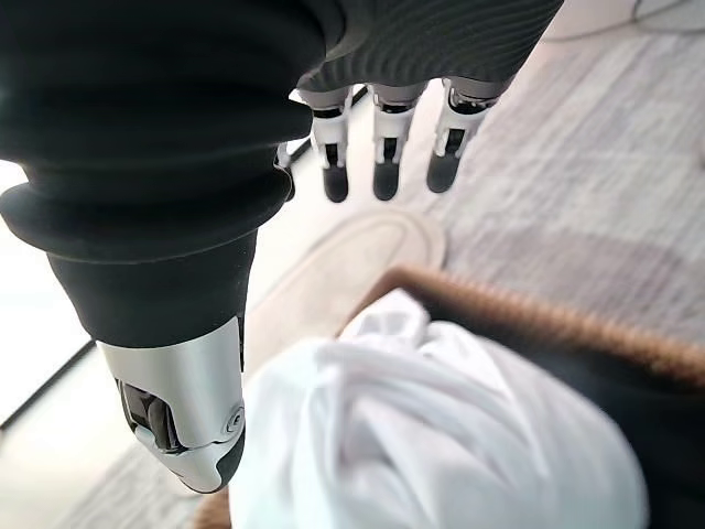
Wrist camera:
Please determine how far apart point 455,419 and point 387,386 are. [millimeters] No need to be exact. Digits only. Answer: 36
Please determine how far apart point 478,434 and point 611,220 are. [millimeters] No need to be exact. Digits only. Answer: 518
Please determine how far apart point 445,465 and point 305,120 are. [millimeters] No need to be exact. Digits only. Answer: 146
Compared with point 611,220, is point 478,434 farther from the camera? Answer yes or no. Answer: no
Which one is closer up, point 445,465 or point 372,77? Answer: point 372,77
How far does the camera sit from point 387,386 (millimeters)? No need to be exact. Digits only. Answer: 180
